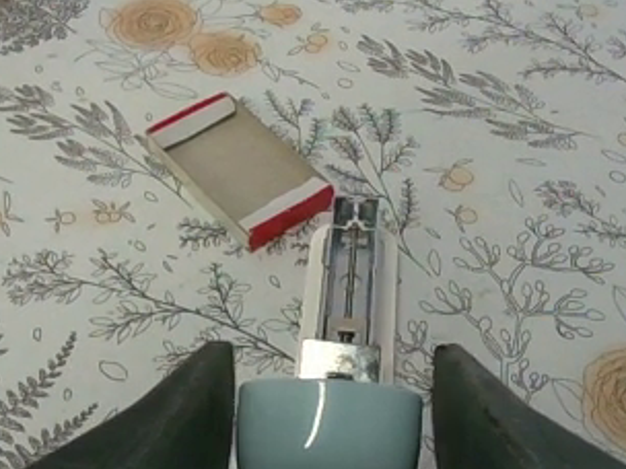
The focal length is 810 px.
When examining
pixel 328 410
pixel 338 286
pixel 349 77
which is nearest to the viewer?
pixel 328 410

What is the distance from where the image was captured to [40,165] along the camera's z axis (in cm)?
31.0

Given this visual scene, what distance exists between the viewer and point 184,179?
0.298 meters

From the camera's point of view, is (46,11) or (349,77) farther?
(46,11)

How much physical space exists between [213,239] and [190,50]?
0.110 m

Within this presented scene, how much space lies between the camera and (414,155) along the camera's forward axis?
0.314 meters

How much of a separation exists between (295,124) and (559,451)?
9.72 inches

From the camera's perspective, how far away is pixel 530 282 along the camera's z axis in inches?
10.76

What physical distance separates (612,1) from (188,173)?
0.746 ft

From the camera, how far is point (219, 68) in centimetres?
34.9

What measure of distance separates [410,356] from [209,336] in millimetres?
65

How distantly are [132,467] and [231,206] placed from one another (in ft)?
0.683

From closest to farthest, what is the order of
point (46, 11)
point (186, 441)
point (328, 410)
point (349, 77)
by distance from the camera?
point (186, 441), point (328, 410), point (349, 77), point (46, 11)

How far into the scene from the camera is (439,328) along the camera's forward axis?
261 millimetres

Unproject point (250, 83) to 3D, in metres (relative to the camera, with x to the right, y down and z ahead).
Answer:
(-0.026, -0.063, 0.342)

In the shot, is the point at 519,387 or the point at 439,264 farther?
the point at 439,264

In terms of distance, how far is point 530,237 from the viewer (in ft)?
0.941

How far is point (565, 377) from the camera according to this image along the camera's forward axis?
249mm

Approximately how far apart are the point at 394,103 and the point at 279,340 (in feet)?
0.408

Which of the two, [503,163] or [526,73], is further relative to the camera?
[526,73]

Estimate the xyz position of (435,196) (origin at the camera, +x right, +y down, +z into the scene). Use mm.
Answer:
(46, -14, 300)

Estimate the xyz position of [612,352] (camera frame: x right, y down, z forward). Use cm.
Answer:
(9.6, 3.8, 25.5)

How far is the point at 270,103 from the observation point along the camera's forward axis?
33.3cm
